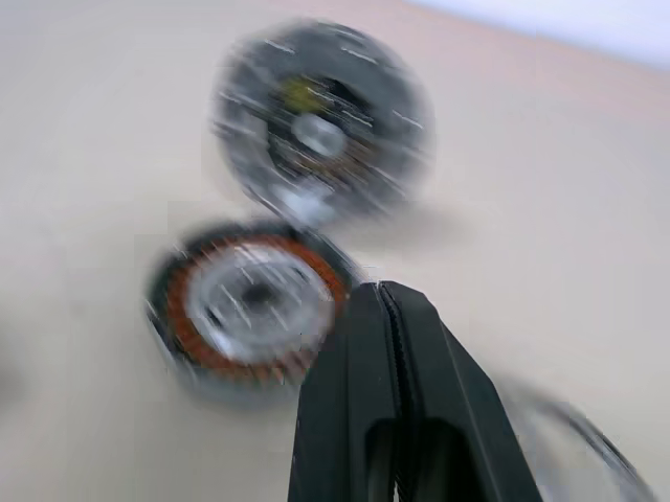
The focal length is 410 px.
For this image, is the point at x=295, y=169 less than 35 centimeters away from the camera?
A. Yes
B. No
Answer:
A
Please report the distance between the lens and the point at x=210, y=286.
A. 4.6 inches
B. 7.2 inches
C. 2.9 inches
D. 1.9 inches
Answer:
B
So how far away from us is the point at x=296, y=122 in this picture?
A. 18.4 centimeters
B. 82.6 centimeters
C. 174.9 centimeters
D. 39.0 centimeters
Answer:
A
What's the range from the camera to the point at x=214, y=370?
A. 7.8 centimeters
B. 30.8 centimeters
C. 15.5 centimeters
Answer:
C
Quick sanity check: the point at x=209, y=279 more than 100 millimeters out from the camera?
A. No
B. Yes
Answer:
B
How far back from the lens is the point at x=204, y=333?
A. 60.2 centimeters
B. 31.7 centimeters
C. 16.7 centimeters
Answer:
C
